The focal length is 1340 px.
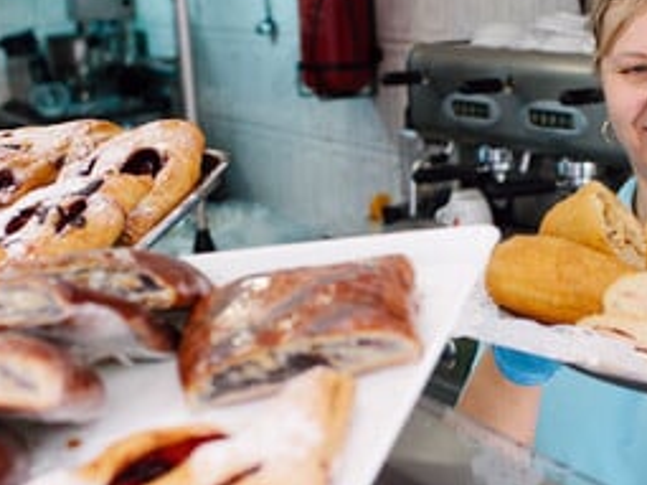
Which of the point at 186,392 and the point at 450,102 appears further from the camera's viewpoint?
the point at 450,102

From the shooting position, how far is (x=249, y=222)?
403 cm

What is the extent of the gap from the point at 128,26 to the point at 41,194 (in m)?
3.71

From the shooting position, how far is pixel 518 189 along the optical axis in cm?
222

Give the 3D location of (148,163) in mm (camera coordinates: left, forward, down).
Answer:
(120, 949, -54)

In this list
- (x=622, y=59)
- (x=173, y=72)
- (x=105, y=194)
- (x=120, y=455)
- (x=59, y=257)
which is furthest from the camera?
(x=173, y=72)

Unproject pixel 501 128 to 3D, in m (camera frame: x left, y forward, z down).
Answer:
(-0.30, 2.30, -0.20)

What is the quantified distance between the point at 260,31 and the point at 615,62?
2.61m

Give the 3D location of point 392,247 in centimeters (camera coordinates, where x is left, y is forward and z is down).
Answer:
(-4, 73, 0)

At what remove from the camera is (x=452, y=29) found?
122 inches

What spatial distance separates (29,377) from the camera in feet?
1.84

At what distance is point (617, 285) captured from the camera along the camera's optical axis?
2.60 ft

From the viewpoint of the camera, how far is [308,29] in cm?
336

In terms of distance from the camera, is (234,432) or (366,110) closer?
(234,432)

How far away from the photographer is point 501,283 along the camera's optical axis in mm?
837

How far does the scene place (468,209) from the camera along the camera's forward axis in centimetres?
229

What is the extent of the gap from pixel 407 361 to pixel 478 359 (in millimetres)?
575

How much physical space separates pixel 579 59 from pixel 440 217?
1.32 ft

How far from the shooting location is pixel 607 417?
1152 mm

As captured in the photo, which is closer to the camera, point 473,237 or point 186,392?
point 186,392

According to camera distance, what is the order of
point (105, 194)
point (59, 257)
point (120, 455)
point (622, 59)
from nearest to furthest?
point (120, 455) → point (59, 257) → point (105, 194) → point (622, 59)

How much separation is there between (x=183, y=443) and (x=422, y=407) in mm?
205

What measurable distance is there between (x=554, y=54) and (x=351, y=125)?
56.6 inches
